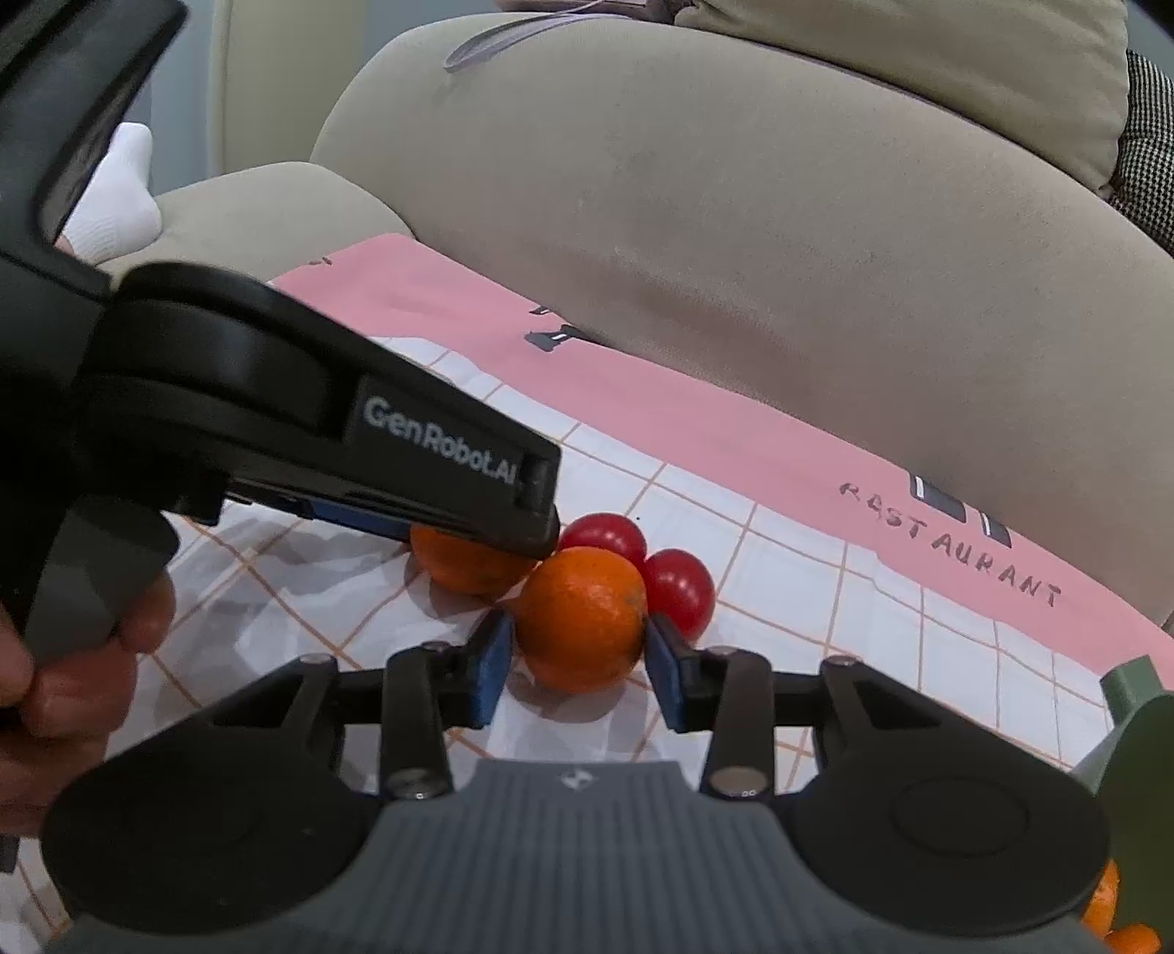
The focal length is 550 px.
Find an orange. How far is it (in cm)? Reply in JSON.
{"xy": [580, 607], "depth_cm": 12.7}
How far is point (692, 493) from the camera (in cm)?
25.7
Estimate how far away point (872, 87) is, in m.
0.284
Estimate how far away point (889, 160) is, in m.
0.283
